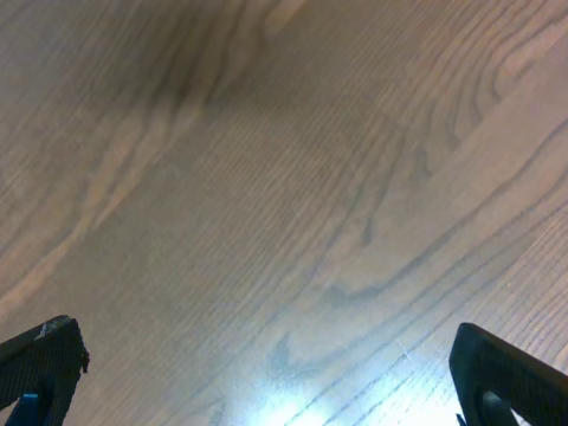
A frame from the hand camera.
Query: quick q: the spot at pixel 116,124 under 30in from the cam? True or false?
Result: True
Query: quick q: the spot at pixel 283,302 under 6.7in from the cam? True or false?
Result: False
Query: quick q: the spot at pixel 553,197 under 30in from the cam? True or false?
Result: True
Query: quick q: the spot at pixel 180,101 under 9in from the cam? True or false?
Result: False
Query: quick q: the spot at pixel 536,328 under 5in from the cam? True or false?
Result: False
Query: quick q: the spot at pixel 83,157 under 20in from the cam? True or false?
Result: True
